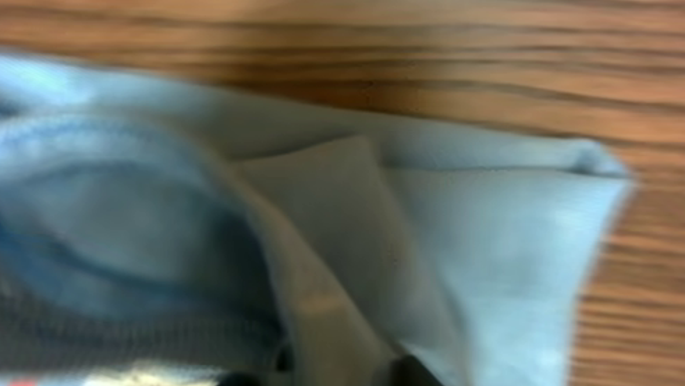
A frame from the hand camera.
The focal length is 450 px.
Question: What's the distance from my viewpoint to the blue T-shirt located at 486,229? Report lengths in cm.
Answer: about 11.3 centimetres

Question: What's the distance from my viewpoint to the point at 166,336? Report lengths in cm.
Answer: about 11.2 centimetres

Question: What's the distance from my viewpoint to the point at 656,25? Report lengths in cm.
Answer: about 11.1 centimetres

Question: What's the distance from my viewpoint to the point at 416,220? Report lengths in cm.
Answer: about 11.2 centimetres

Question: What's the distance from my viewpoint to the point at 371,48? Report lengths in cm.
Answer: about 11.7 centimetres

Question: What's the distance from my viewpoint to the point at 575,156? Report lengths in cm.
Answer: about 11.9 centimetres

